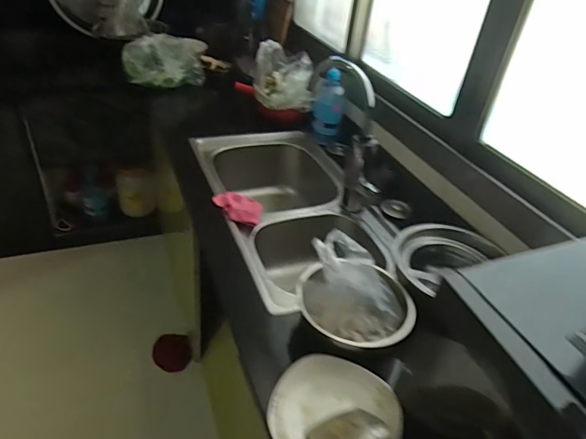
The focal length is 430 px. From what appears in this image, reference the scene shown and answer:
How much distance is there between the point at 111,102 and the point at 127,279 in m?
0.880

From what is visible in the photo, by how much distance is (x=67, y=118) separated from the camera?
179.1cm

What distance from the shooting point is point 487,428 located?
2.107 feet

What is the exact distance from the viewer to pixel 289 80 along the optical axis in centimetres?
137.1

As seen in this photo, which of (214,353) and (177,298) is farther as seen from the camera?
(177,298)

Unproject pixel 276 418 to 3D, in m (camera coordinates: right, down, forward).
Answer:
(-0.024, 0.291, 0.639)

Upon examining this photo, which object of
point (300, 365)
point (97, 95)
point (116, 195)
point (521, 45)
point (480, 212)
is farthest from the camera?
point (116, 195)

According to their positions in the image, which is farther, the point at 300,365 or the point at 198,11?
the point at 198,11

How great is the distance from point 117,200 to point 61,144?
1.137 feet

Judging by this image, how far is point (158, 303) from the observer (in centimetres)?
228.2

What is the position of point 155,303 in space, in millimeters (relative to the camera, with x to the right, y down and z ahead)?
(-723, 439, 2281)

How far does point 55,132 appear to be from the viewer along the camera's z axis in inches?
70.34

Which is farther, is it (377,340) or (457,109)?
(457,109)

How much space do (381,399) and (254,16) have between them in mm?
1450

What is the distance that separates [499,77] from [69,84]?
163.4cm

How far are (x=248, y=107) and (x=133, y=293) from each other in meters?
1.163

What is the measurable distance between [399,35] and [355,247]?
74.6 cm

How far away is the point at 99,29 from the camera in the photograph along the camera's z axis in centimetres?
182.0

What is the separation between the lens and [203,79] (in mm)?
1658

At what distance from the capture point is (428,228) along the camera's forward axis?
941mm

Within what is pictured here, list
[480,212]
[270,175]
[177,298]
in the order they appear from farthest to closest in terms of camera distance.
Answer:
1. [177,298]
2. [270,175]
3. [480,212]

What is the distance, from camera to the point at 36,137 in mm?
1725

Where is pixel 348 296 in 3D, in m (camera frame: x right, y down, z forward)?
(0.095, 0.132, 0.748)
